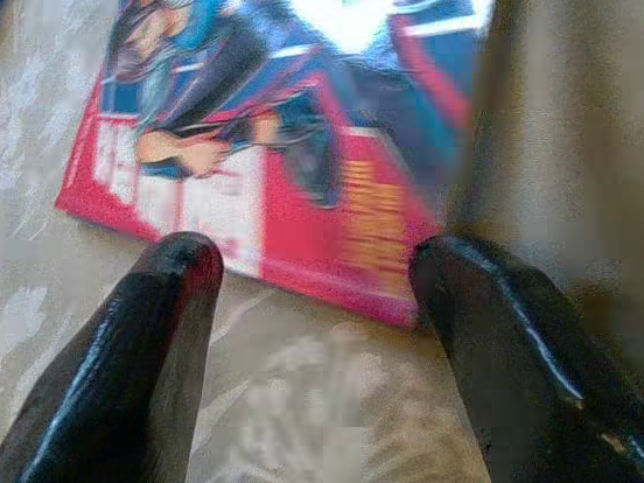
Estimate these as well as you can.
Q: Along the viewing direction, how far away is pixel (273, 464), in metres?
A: 0.127 m
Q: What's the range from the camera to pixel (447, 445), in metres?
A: 0.099 m
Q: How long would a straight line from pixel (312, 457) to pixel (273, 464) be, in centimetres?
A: 1.4 cm
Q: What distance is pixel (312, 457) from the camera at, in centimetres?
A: 12.0 cm
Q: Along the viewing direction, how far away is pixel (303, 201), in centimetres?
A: 12.2 cm
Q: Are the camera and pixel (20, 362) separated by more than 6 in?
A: Yes
